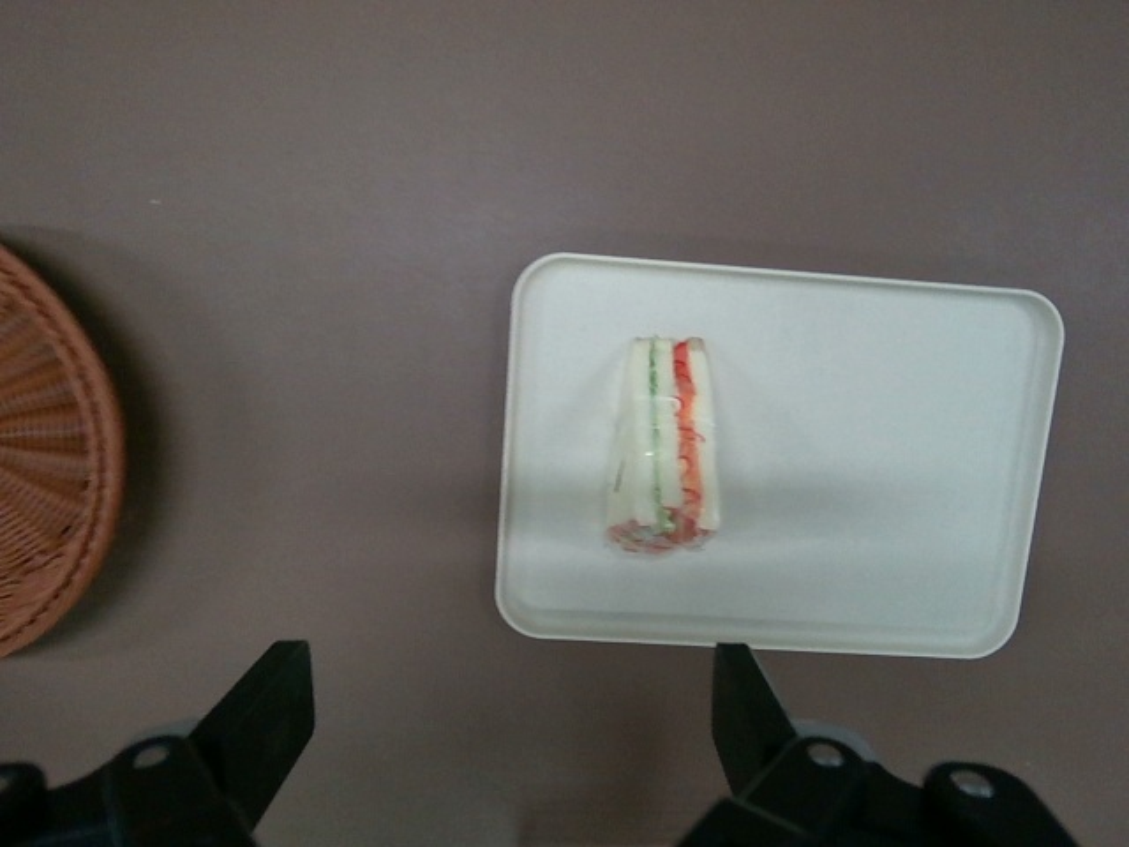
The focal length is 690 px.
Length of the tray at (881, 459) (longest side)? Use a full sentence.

The longest measurement of the tray at (881, 459) is around 38.6 centimetres.

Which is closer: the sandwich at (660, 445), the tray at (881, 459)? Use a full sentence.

Of the sandwich at (660, 445) and the tray at (881, 459), nearest the camera position is the sandwich.

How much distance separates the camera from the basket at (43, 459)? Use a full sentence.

The distance from the camera to the basket at (43, 459) is 45.2 centimetres.

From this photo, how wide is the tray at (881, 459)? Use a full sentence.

The physical width of the tray at (881, 459) comes out to 26.9 centimetres.

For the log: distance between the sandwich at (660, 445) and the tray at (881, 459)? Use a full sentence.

The segment joining the sandwich at (660, 445) and the tray at (881, 459) has a length of 18.6 centimetres.

